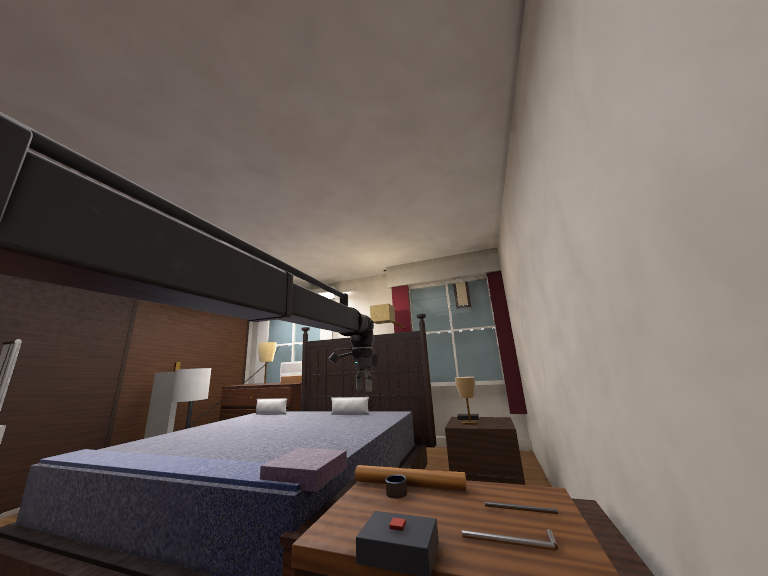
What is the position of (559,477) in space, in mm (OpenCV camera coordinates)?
(1338, 1444, 2055)

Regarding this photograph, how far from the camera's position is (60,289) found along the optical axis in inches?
116.23

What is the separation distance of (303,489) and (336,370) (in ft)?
7.477

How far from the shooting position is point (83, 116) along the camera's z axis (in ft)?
5.429

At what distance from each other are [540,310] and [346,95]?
1.859m

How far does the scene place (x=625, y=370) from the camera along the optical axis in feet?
2.767

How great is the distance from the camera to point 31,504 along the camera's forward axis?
5.392 feet

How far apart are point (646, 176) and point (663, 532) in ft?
3.231

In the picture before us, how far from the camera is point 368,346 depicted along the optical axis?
82.6cm

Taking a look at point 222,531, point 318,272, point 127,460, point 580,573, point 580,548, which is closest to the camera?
point 580,573

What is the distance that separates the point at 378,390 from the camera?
315.4 centimetres

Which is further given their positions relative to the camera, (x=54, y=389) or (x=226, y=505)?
(x=54, y=389)

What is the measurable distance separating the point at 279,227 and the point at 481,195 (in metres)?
2.201

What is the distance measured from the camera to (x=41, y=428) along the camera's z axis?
8.830 feet

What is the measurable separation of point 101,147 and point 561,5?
2.745 m

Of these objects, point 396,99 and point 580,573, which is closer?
point 580,573

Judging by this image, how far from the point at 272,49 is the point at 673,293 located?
187.8 cm

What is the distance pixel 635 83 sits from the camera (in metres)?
0.609

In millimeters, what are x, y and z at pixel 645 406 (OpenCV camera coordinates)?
(741, 336, 764)

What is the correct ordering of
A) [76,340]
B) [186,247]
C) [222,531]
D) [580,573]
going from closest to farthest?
[186,247]
[580,573]
[222,531]
[76,340]

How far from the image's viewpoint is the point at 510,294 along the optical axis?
128.67 inches

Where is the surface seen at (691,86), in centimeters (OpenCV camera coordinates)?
(54.0, -35.4, 47.3)

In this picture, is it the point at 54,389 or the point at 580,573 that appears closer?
the point at 580,573
